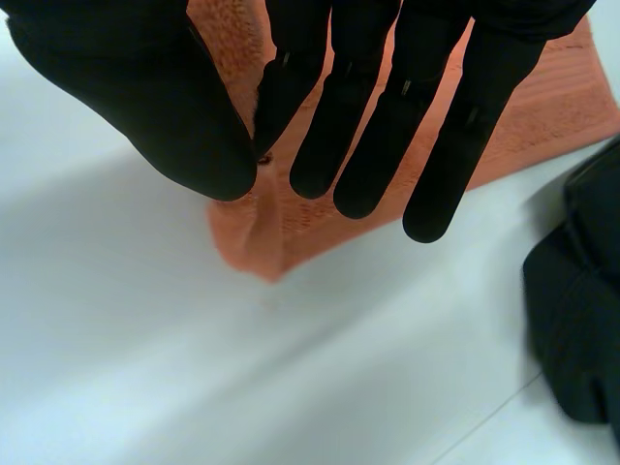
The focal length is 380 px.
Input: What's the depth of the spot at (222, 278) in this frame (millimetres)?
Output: Around 196 mm
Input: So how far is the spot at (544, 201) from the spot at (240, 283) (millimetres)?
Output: Around 220 mm
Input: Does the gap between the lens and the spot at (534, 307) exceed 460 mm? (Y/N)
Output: N
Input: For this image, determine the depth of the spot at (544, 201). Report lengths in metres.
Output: Around 0.269 m
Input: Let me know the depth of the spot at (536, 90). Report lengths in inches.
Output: Around 10.9 in
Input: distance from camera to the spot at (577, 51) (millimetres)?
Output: Around 292 mm
